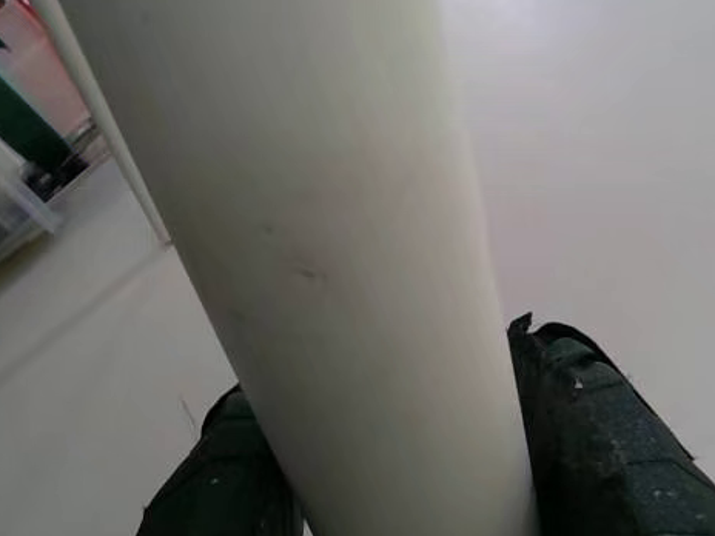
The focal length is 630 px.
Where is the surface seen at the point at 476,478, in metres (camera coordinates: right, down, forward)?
(0.012, 0.021, 0.061)

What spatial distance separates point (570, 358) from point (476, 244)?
0.025 meters

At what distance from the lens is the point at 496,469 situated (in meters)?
0.062

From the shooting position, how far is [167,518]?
0.199 ft

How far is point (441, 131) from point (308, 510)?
43 mm

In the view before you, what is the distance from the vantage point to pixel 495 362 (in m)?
0.060

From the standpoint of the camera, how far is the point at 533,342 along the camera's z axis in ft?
0.264

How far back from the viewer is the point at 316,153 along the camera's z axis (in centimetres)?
5.2

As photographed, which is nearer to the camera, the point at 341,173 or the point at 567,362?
the point at 341,173

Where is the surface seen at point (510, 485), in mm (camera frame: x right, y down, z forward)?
(16, 23, 64)

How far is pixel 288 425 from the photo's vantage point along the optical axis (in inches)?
2.43

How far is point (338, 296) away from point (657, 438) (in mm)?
37

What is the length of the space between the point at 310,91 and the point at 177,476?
4.3 centimetres

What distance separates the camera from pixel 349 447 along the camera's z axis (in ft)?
0.196

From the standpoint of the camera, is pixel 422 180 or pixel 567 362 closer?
pixel 422 180

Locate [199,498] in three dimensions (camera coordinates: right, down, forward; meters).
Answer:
(-0.016, 0.023, 0.062)

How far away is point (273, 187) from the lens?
52 millimetres

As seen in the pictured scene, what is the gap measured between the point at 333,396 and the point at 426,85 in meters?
0.029

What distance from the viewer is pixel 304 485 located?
0.217 ft
